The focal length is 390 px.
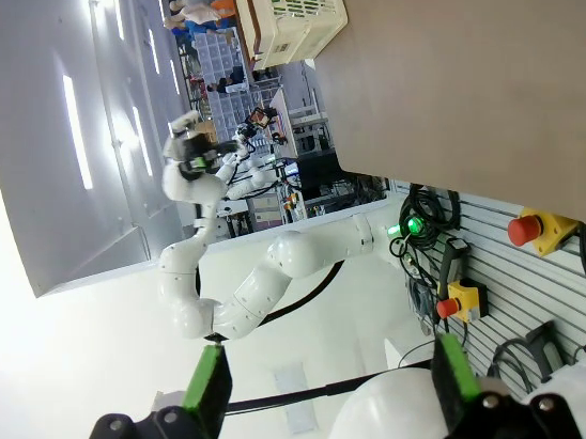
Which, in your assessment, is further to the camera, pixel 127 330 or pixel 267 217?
pixel 267 217

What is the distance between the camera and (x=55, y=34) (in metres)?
2.727

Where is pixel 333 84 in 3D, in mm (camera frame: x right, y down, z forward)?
(118, -397, 1094)

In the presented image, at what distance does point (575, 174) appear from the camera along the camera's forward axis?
0.968ft

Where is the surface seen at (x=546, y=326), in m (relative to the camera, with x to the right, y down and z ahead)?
(0.398, 0.165, 0.503)

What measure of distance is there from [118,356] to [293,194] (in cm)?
212.3

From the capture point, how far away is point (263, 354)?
2.098m

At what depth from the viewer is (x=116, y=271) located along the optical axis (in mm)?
2111

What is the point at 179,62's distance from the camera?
221.79 inches

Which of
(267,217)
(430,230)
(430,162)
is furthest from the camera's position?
(267,217)

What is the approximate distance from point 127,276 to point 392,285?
1.468 meters

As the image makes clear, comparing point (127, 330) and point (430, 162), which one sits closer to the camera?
point (430, 162)

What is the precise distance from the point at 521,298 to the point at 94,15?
4.745 m

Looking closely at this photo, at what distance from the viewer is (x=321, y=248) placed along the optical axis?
1002 mm

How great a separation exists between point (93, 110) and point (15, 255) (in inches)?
76.32

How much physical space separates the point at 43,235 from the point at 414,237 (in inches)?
91.68

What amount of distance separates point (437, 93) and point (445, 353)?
19.55 inches

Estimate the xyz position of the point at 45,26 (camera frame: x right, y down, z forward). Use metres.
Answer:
(-2.115, -1.675, 2.559)

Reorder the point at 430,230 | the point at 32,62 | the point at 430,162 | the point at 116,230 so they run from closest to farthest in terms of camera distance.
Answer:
the point at 430,162 → the point at 430,230 → the point at 32,62 → the point at 116,230

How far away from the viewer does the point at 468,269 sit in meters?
0.780

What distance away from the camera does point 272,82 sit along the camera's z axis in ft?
17.982

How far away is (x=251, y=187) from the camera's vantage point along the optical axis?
11.311 ft

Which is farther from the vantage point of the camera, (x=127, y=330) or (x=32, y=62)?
(x=32, y=62)
